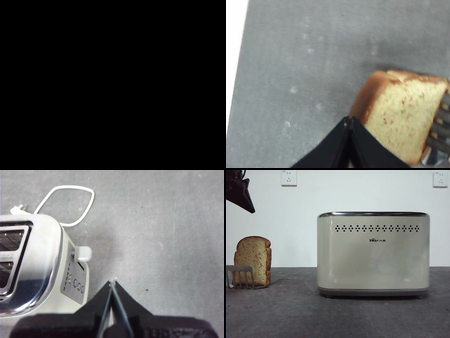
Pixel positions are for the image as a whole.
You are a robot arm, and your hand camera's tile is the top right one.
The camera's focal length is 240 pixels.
In this camera frame, the fingers aim at the rack near (447, 129) once they move down.
Laterally, the rack near (447, 129) lies away from the gripper tips by 120mm to the right.
